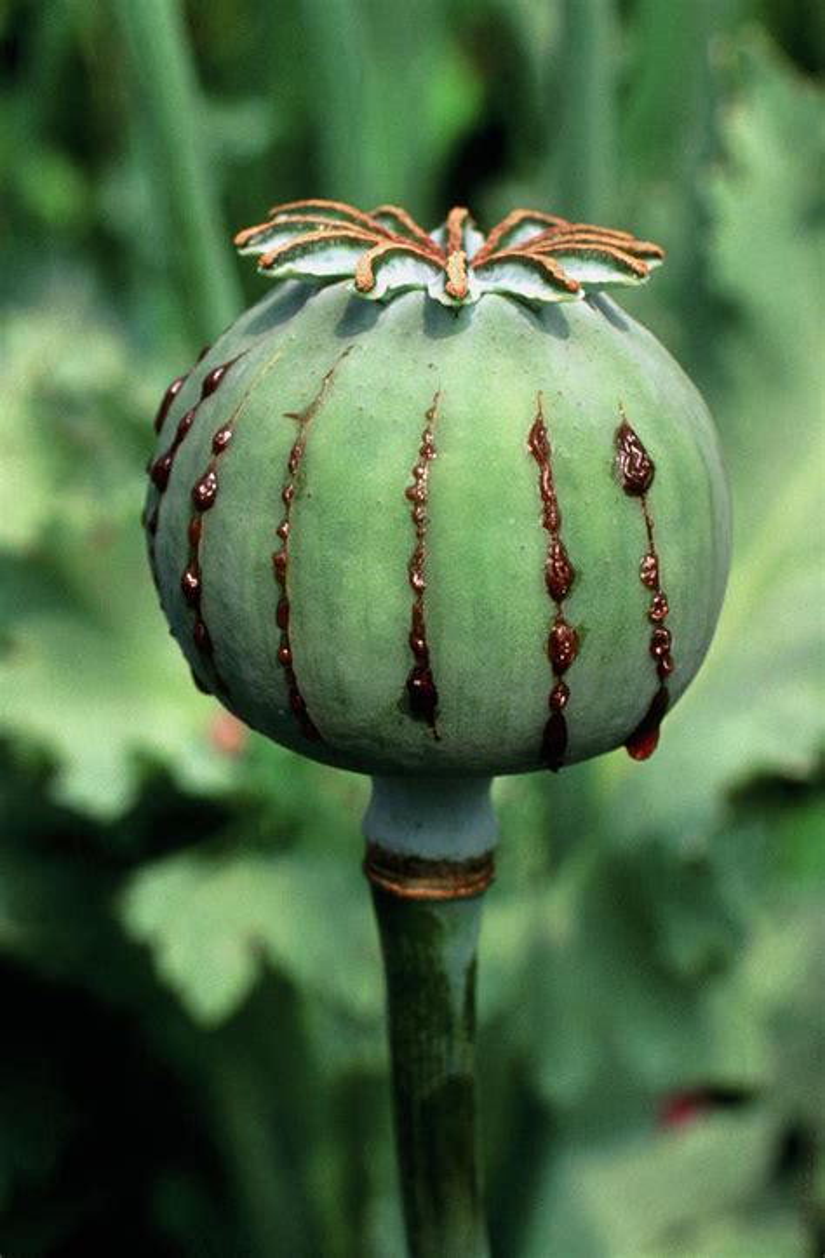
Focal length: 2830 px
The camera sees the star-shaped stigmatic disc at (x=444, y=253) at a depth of 9.8 in.
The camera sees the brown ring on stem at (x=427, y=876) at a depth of 10.2 in.
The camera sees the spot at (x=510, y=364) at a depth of 9.2 in.
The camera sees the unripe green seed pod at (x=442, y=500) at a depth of 9.1 in.
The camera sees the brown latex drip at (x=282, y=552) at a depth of 9.3 in.
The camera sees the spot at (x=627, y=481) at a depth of 9.3 in.
